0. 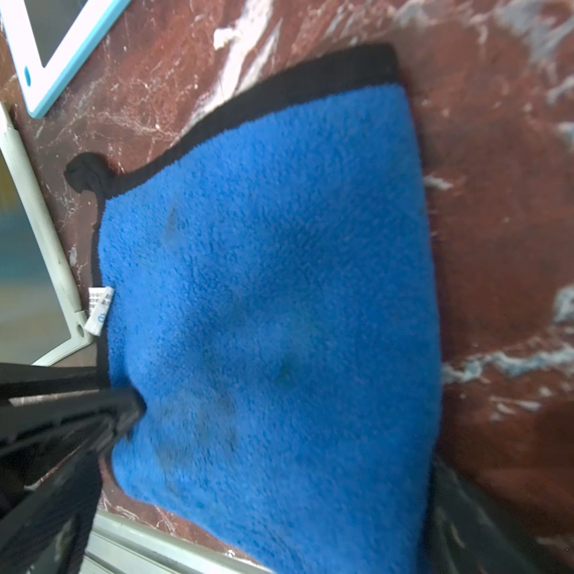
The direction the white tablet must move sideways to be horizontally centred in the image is right.
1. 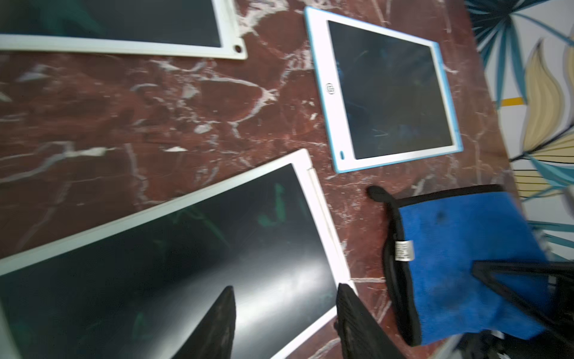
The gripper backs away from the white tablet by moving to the left.
